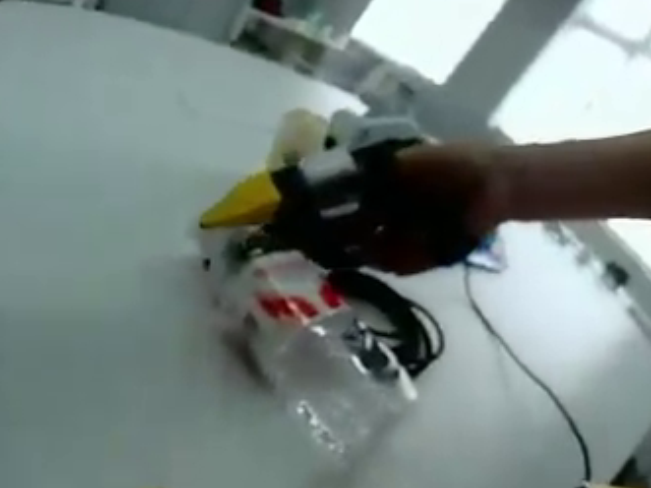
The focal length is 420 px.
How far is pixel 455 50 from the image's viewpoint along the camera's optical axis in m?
3.160

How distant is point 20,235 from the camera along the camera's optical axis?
0.698 ft

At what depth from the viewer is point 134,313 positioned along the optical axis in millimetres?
216

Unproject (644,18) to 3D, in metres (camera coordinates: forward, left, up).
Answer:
(1.890, -2.020, 1.657)

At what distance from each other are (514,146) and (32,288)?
1.087 ft

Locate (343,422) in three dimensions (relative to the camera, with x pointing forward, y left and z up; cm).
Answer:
(20.3, -0.8, -9.2)

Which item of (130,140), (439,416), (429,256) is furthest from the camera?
(130,140)

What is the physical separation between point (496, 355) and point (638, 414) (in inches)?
14.47

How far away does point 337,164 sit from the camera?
25.8 cm

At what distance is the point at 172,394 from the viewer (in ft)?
0.615

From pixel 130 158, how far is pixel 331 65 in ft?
9.192

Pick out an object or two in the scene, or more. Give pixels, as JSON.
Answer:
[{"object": "black cable", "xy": [400, 329]}, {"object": "clear plastic bottle", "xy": [315, 365]}]

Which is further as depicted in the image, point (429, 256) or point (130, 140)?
point (130, 140)

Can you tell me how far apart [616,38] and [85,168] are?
10.067 feet

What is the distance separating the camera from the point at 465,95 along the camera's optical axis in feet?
9.908

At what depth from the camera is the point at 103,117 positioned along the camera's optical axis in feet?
1.261

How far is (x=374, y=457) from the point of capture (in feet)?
0.702

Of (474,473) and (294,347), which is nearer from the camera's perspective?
(294,347)
